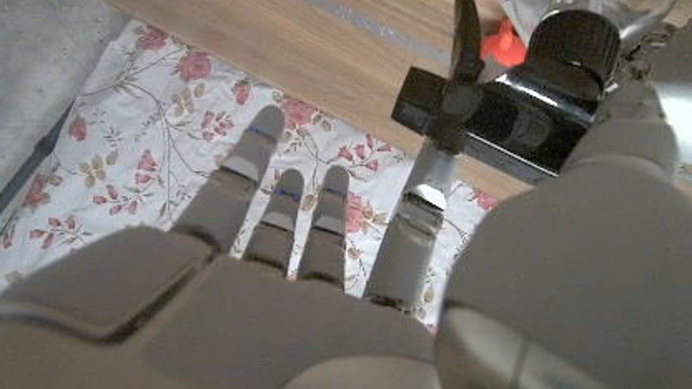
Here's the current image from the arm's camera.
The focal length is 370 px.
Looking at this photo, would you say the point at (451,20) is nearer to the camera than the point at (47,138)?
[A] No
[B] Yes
B
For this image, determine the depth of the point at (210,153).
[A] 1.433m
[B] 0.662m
B
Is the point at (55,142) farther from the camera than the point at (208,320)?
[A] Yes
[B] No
A
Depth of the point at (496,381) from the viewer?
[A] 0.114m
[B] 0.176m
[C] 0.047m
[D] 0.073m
C
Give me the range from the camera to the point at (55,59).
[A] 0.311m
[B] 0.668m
B
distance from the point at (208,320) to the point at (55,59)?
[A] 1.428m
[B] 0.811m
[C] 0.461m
B
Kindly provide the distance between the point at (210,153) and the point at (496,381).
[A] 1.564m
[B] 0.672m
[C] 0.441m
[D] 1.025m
B
